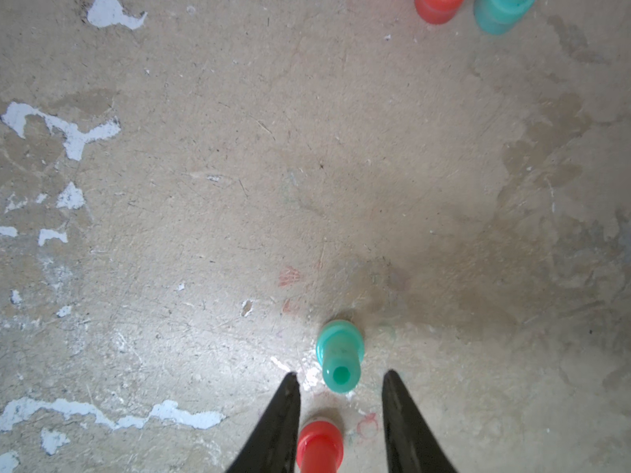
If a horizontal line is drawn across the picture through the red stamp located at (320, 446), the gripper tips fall above it.
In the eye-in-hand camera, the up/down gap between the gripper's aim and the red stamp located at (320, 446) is 0.063 m down.
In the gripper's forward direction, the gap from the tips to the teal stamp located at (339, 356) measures 0.022 m.
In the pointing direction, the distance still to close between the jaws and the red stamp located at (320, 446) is 0.014 m.
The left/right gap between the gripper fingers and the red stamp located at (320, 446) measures 0.011 m to the left.
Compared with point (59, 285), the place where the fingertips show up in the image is lower.
